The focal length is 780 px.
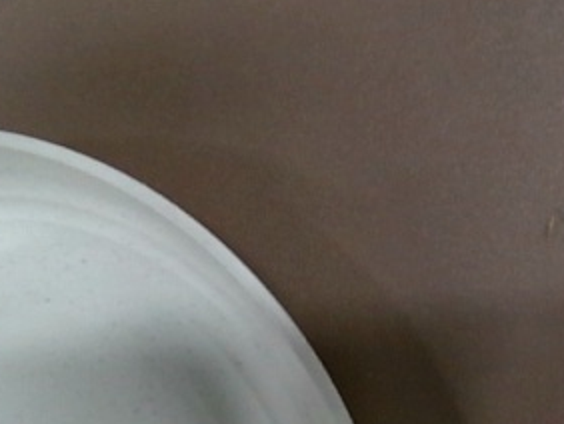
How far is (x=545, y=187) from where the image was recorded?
0.506ft

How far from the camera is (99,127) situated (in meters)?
0.193

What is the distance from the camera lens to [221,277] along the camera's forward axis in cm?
17.3

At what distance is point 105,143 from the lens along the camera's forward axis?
0.193 meters

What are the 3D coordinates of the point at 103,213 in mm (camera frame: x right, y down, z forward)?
(-39, 1, 182)

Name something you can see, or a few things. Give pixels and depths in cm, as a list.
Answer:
- round cream plate (21, 405): 19.8 cm

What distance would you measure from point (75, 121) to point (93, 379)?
0.061 metres

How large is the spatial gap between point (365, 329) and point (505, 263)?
3.4 centimetres

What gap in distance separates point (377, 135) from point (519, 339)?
0.174 ft

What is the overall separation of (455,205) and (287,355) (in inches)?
1.91

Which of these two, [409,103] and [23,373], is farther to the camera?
[23,373]

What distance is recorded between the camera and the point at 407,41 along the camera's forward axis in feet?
0.543

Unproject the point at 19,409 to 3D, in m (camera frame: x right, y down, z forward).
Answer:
(-0.063, 0.049, 0.199)

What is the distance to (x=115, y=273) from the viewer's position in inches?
7.36

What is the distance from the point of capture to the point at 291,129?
17.5 centimetres

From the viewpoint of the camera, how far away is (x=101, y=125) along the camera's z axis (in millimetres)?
193

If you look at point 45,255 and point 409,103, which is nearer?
point 409,103
